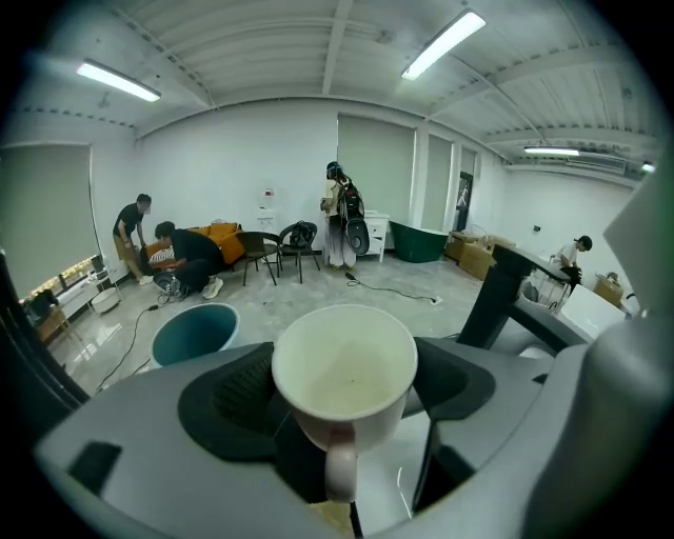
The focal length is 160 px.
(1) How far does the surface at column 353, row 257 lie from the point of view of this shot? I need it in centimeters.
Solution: 216.3 centimeters.
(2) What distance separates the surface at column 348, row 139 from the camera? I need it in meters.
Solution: 2.176 meters.
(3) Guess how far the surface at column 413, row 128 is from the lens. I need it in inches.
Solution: 88.1 inches.
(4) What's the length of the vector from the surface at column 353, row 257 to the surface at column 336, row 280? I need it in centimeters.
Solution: 43.0 centimeters.
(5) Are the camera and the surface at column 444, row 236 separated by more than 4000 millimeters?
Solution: No.
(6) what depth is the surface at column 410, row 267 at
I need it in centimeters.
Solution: 237.7 centimeters.
